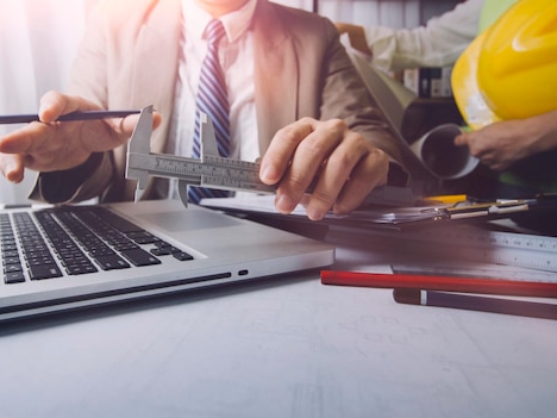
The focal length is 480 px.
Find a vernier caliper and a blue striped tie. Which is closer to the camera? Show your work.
Vernier caliper: at (213, 168), depth ≈ 32.9 cm
Blue striped tie: at (212, 107), depth ≈ 66.1 cm
Comparison: 32.9 < 66.1
Closer to the camera: vernier caliper
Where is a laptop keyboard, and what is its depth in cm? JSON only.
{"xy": [75, 244], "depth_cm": 33.0}
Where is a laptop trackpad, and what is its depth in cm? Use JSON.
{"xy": [189, 220], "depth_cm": 42.1}
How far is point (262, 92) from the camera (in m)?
0.667
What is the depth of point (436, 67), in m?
0.641
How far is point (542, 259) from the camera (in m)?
0.344
